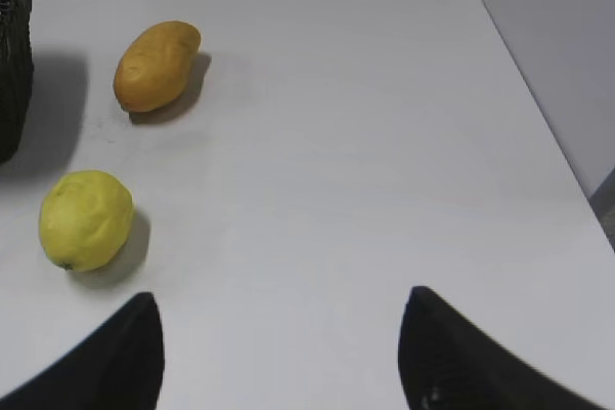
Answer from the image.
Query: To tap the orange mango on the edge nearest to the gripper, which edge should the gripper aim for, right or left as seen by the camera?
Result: right
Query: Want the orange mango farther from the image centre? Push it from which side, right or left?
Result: right
